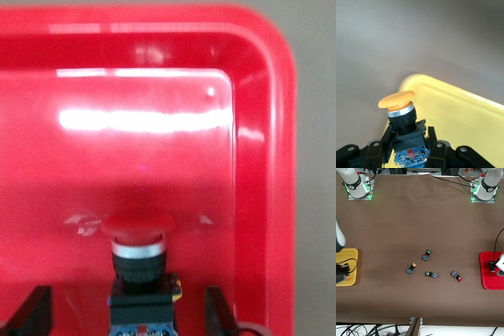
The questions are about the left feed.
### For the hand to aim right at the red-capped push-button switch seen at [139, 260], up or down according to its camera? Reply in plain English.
For pointing at the red-capped push-button switch seen at [139, 260], the required shift in the wrist image is up.

